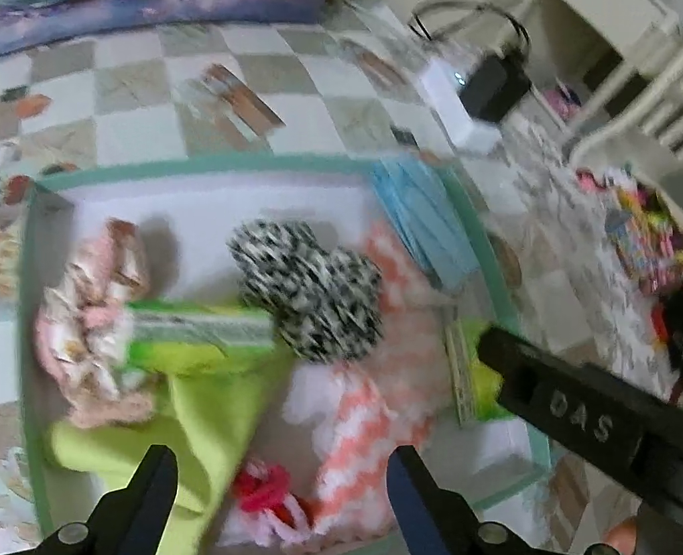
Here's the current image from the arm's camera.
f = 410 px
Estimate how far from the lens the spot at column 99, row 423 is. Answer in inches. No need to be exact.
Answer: 6 inches, roughly.
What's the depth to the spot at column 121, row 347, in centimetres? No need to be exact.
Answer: Looks like 14 centimetres.
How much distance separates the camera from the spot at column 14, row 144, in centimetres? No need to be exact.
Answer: Approximately 22 centimetres.
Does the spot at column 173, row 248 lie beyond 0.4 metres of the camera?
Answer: no
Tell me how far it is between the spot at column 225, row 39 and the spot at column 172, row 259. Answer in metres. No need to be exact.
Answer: Estimated: 0.26 metres.
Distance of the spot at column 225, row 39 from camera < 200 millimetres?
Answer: no
